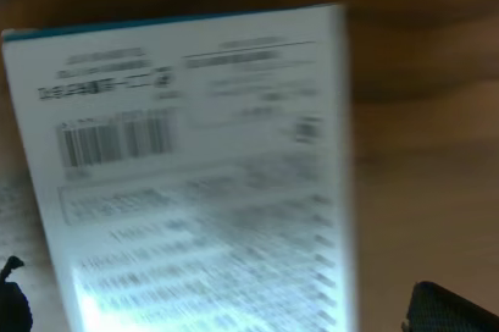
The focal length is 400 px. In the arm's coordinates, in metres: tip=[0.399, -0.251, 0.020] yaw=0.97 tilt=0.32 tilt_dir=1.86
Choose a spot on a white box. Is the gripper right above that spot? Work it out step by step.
White box: at (193, 197)
Going straight down, the gripper lands at: (208, 301)
Offset right in the image ≈ -0.003 m
Offset up in the image ≈ 0.028 m
Image right, in the arm's axes = (cos(yaw), sin(yaw)) = (cos(0.97), sin(0.97)) = (0.565, 0.825)
Image up, in the arm's axes = (-sin(yaw), cos(yaw)) = (-0.825, 0.565)
Move = offset right * image right + offset up * image up = -0.003 * (0.565, 0.825) + 0.028 * (-0.825, 0.565) = (-0.025, 0.013) m
New position = tip + move = (0.399, -0.251) + (-0.025, 0.013) = (0.374, -0.238) m
Distance to move = sqrt((-0.025)^2 + 0.013^2) = 0.028 m
Lined up (within 0.02 m)? 0.028 >= 0.02, so no
